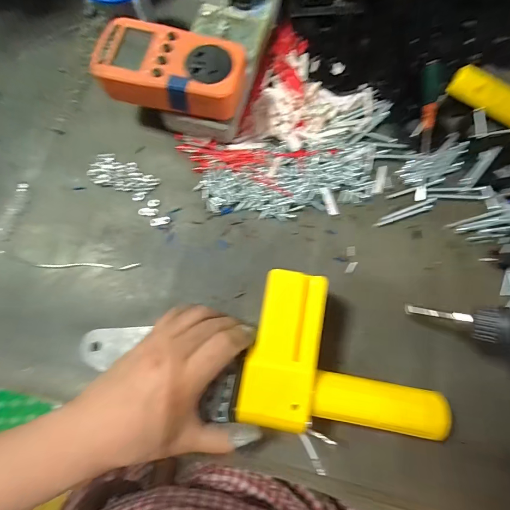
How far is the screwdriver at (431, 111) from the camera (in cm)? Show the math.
Edges: (432, 60), (429, 150)
Actual span across the view ~ 9.5 cm
Apparent span = sqrt((432 - 429)**2 + (150 - 60)**2) = 90 px
Focal length ~ 300 px
Distance from the camera = focal length * actual span / apparent span = 300 * 9.5 / 90 = 31.7 cm
